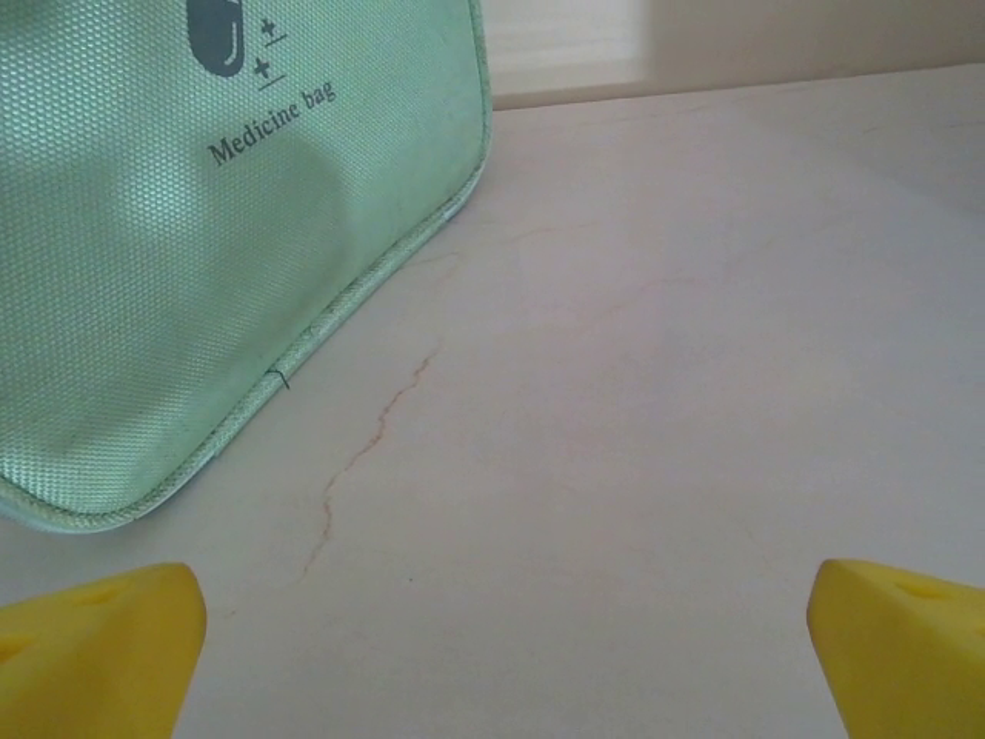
the mint-green pouch near (223, 168) depth along approach from the gripper tips: 11.6 centimetres
fingertip-to-mint-green pouch near (223, 168) lateral offset: Left 8.2 centimetres
in-hand camera vertical offset from the gripper axis to the mint-green pouch near (223, 168): Up 4.8 centimetres
